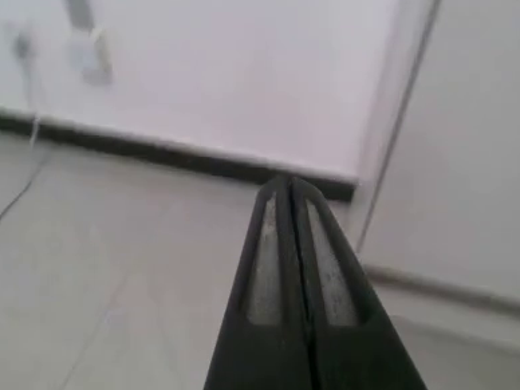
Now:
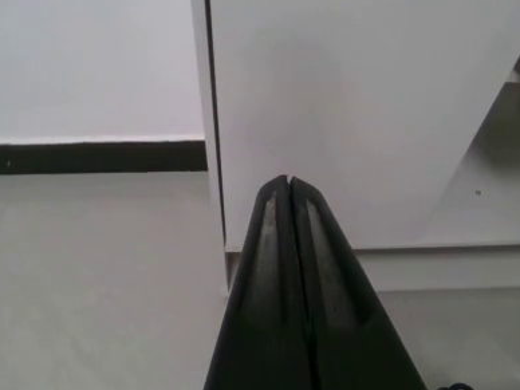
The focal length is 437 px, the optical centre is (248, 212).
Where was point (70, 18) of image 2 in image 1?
[278, 63]
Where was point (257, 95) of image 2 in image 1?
[433, 151]
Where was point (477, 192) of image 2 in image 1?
out of view
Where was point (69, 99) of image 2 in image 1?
[253, 122]
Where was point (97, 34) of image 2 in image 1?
[294, 78]
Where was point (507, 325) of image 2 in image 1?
out of view
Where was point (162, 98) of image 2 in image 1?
[326, 135]
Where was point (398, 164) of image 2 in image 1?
out of view
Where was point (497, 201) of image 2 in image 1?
out of view
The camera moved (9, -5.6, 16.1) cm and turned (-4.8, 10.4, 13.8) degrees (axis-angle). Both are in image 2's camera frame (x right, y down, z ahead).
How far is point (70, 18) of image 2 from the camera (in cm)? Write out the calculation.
In image 1: (278, 63)
Lens distortion: small
Corrected for the turn = (278, 63) rotated by (4.8, -10.4, -13.8) degrees = (156, 26)
Parallax in x = 156 - 70 = 86 px
Pixels from centre = 156 - 248 = -92 px
Depth = (focal length · move right - pixels from centre · move ahead) / parallax = (437 · 9 - (-92) · 16.1) / 86 = (3933 - (-1481.2)) / 86 = 5414.2 / 86 = 63.0 cm
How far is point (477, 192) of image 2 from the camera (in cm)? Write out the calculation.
In image 1: out of view, so can't triangulate
Depth by eye ≈ 62.9 cm
